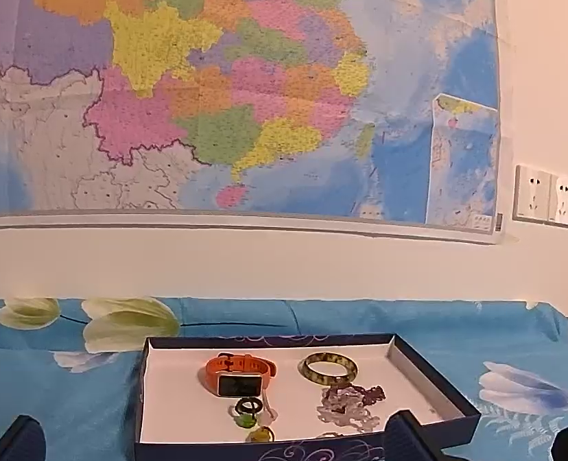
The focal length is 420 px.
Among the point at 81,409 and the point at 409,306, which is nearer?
the point at 81,409

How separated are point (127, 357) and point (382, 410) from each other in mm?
276

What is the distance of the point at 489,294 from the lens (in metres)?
0.632

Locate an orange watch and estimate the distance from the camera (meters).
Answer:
(241,374), 0.374 meters

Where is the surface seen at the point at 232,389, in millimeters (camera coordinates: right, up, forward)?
(-46, -149, 374)

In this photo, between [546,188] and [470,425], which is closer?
[470,425]

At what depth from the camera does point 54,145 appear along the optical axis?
17.91 inches

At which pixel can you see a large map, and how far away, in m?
[196, 48], 0.476 m

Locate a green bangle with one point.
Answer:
(330, 368)

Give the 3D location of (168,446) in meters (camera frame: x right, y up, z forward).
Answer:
(-0.076, -0.146, 0.253)

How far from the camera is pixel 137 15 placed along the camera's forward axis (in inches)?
17.82

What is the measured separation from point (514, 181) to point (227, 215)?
0.462m

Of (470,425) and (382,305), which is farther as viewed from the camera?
(382,305)

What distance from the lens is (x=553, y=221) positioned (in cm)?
64.3

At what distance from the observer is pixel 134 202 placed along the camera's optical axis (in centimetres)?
48.9

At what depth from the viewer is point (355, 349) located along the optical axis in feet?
1.580

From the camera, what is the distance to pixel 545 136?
617 mm

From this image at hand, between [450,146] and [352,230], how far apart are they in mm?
198

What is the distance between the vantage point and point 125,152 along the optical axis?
0.477 meters

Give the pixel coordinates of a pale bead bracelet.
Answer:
(350, 408)

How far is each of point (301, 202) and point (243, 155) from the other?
0.309ft
